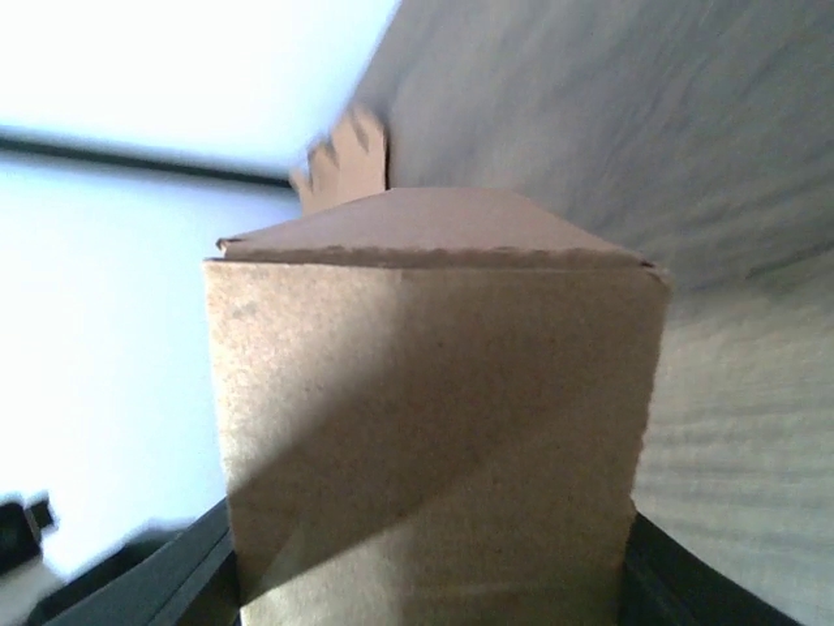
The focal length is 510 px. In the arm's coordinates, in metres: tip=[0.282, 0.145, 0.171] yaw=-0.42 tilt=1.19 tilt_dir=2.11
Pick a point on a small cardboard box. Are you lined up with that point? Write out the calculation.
Small cardboard box: pixel (435, 355)
Spot straight below the gripper: right of the picture
Offset right in the picture ≈ 0.036 m, ignoring height (the point only appears left of the landing spot because of the viewpoint)
Offset up in the picture ≈ 0.025 m
Picture right, in the arm's axes = (cos(yaw), sin(yaw)) = (cos(-0.42), sin(-0.42)) = (0.913, -0.408)
Picture up, in the arm's axes = (-sin(yaw), cos(yaw)) = (0.408, 0.913)
Move = offset right · picture right + offset up · picture up = 0.036 · (0.913, -0.408) + 0.025 · (0.408, 0.913) = (0.043, 0.008) m
Target = tip + move = (0.282, 0.145) + (0.043, 0.008) = (0.325, 0.153) m
Distance to move = √(0.043² + 0.008²) = 0.044 m
Lined up (within 0.02 m)? 0.044 ≥ 0.02, so no
